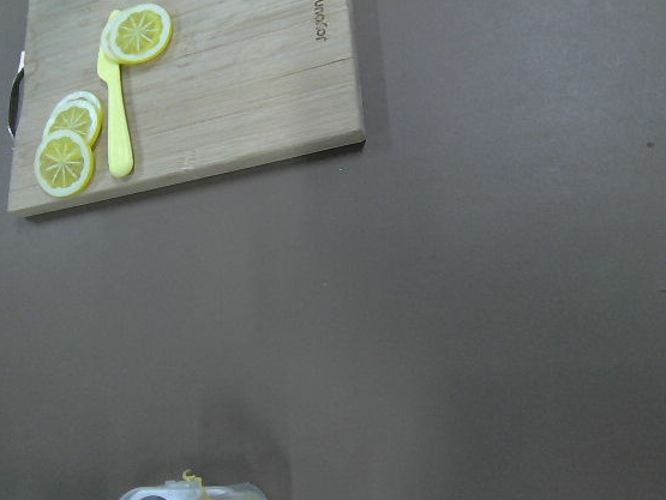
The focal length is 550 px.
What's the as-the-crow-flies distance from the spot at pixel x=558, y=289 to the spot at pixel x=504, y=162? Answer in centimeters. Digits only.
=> 9.5
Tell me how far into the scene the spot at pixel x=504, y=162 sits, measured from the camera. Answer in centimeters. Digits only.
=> 38.0
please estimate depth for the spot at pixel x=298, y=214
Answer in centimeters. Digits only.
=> 42.3
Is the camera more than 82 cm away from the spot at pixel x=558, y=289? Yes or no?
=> no
